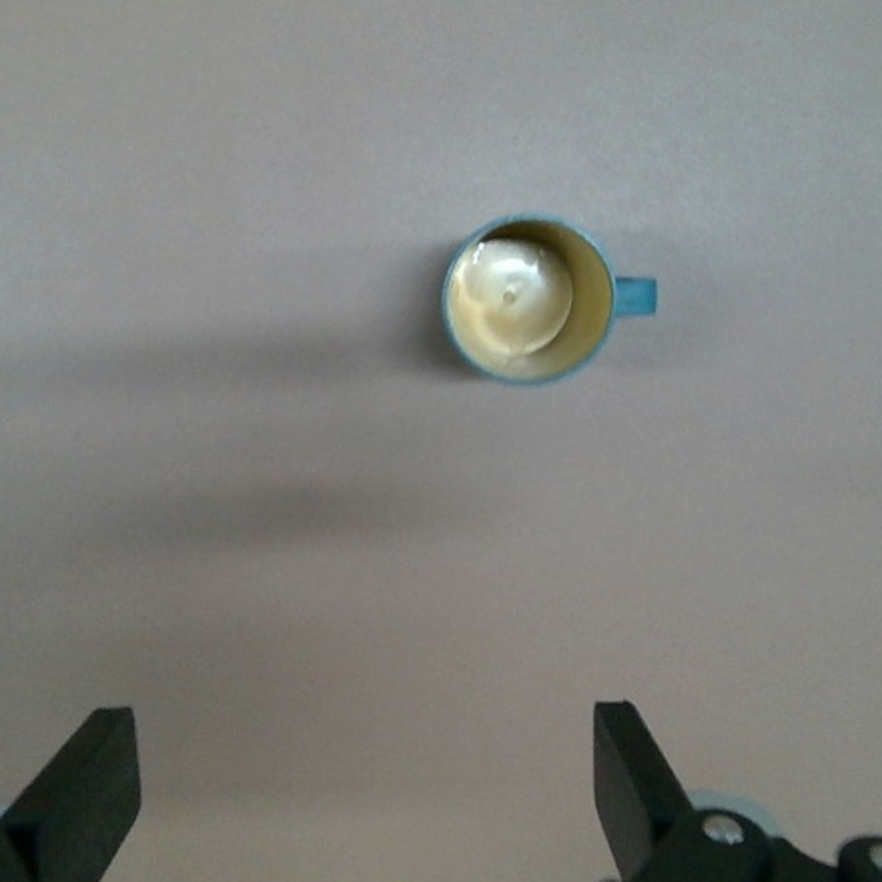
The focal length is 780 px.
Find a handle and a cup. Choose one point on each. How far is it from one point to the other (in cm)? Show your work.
Handle: pixel (636, 293), depth ≈ 42.7 cm
Cup: pixel (532, 293), depth ≈ 46.2 cm
Difference across the image ≈ 5.3 cm
Depth difference = 46.2 - 42.7 = 3.5 cm
Total distance = √(difference across the image² + depth difference²) = √(5.3² + 3.5²) = 6.4 cm
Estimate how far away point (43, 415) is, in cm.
48.5
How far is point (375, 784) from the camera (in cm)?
52.6
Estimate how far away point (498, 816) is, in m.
0.528
